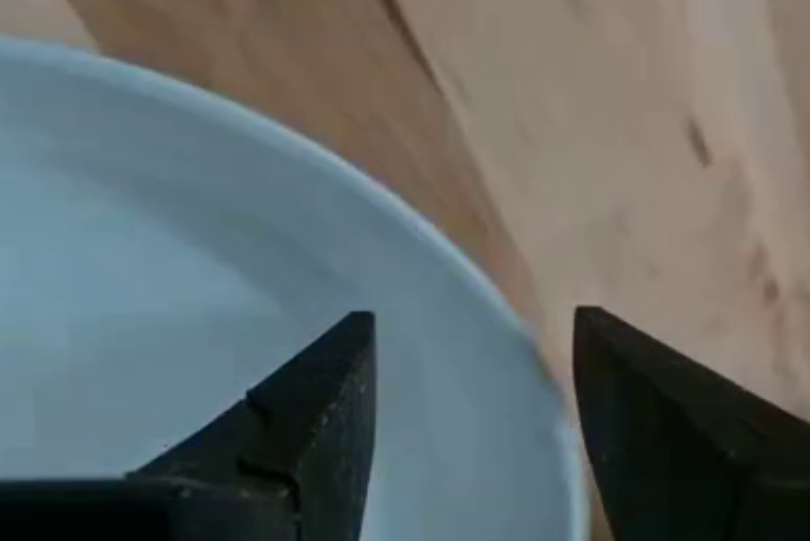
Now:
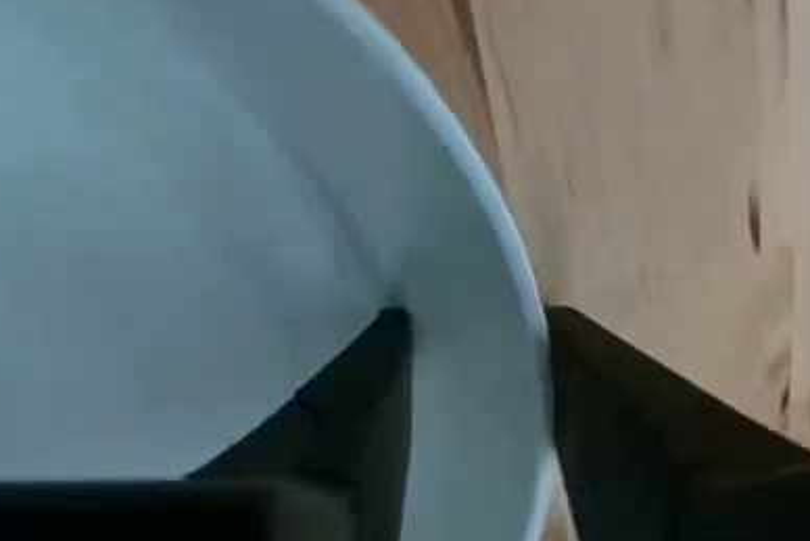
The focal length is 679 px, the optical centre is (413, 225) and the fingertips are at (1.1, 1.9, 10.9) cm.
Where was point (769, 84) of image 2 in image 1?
[673, 19]
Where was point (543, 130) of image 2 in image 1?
[492, 104]
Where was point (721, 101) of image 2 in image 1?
[638, 45]
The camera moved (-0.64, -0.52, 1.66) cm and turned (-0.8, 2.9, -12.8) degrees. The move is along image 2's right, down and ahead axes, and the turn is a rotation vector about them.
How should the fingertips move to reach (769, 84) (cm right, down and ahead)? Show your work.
Match in image 1: (673, 19)
Lens distortion: small
With the camera's turn undone = (673, 19) rotated by (0.8, -2.9, 12.8) degrees = (675, 71)
Parallax in x = 675 − 769 = -94 px
Pixels from centre = 675 − 413 = 262 px
Depth = (focal length × move right − pixels from centre × move ahead) / parallax = (679 × (-0.64) − 262 × 1.66) / (-94) = (-434.56 − 434.92) / (-94) = -869.48 / (-94) = 9.2 cm
Right of the camera = (x − centre x) × depth / focal length = (769 − 413) × 9.2 / 679 = 4.8 cm
Down from the camera = (y − centre y) × depth / focal length = (84 − 225) × 9.2 / 679 = -1.9 cm
Offset = (right, down, depth) − fingertips = (4.8, -1.9, 9.2) − (1.1, 1.9, 10.9) = (3.7, -3.8, -1.7) cm
Would closing now pinch that exact spot? no
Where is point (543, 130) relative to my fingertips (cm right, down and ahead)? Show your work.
Match in image 1: (492, 104)
Lens distortion: small
With the camera's turn undone = (492, 104) rotated by (0.8, -2.9, 12.8) degrees = (484, 112)
Parallax in x = 484 − 543 = -59 px
Pixels from centre = 484 − 413 = 71 px
Depth = (focal length × move right − pixels from centre × move ahead) / parallax = (679 × (-0.64) − 71 × 1.66) / (-59) = (-434.56 − 117.86) / (-59) = -552.42 / (-59) = 9.4 cm
Right of the camera = (x − centre x) × depth / focal length = (543 − 413) × 9.4 / 679 = 1.8 cm
Down from the camera = (y − centre y) × depth / focal length = (130 − 225) × 9.4 / 679 = -1.3 cm
Offset = (right, down, depth) − fingertips = (1.8, -1.3, 9.4) − (1.1, 1.9, 10.9) = (0.7, -3.2, -1.5) cm
Would closing now pinch that exact spot? no
